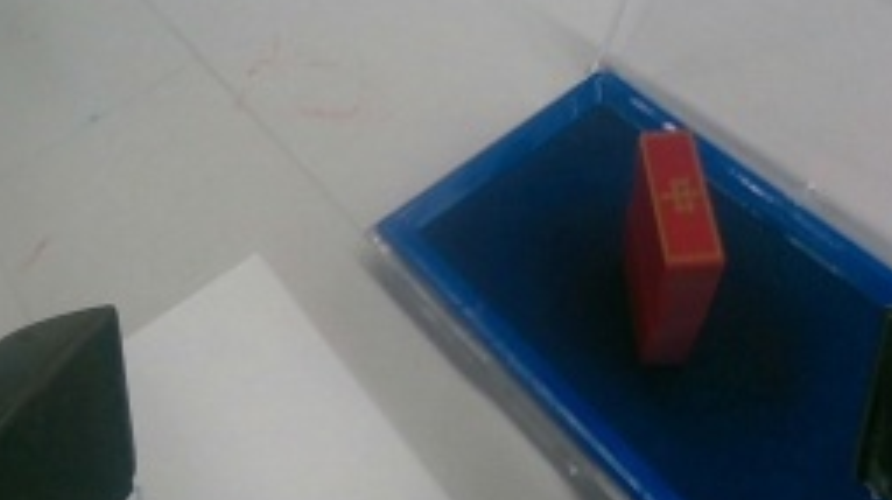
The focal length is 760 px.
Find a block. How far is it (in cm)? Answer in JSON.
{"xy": [673, 243], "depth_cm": 13.8}
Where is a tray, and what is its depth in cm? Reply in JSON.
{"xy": [505, 344], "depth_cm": 17.9}
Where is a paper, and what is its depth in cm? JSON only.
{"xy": [260, 463], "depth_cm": 18.9}
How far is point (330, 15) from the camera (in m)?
0.272
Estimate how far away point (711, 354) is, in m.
0.171
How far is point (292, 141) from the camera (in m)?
0.244
